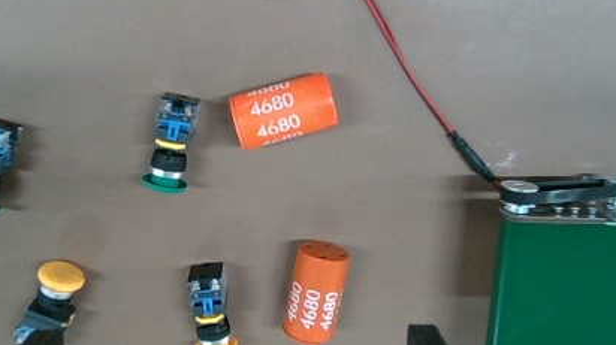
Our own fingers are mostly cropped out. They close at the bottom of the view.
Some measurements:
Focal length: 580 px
**Question:** Euclidean distance, fingertips → the orange cylinder located at x=320, y=274 in centimetres? Number only.
**Answer:** 33.1

**Question:** Euclidean distance, fingertips → the yellow-capped button located at x=60, y=277 in centimetres? Number only.
**Answer:** 37.9

